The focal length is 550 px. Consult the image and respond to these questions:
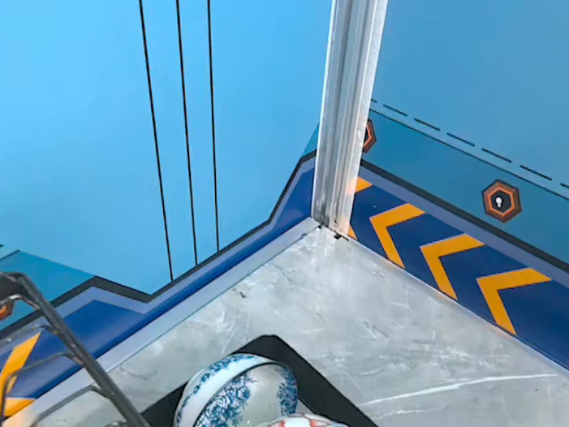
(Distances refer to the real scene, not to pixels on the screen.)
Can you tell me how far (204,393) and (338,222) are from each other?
0.429 m

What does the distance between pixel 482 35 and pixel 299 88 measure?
0.201m

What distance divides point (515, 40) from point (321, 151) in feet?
0.869

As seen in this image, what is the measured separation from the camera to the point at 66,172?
46.9 cm

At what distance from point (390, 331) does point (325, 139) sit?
0.845ft

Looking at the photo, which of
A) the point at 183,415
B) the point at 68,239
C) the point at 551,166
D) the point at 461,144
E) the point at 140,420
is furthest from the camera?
the point at 461,144

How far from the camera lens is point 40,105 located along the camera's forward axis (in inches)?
16.98

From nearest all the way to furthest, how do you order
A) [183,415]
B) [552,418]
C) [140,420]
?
[140,420] → [183,415] → [552,418]

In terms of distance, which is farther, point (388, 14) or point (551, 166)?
point (388, 14)

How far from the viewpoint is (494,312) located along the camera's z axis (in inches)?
27.02

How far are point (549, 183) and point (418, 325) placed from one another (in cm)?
19.4

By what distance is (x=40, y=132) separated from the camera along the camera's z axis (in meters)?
0.439

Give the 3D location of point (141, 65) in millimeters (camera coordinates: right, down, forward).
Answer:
(-122, -113, 488)

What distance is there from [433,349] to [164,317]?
30.1cm

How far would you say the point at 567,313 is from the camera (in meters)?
0.619

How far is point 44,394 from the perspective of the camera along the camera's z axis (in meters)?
0.533

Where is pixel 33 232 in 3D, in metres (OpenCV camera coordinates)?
(-0.214, 0.018, 0.464)

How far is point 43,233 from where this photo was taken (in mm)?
473

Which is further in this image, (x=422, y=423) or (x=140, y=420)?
(x=422, y=423)

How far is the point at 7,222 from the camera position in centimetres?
44.4

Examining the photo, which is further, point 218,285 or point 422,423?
point 218,285

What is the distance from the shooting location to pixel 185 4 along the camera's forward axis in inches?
19.72

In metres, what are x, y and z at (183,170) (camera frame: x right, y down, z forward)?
(-0.106, -0.036, 0.575)
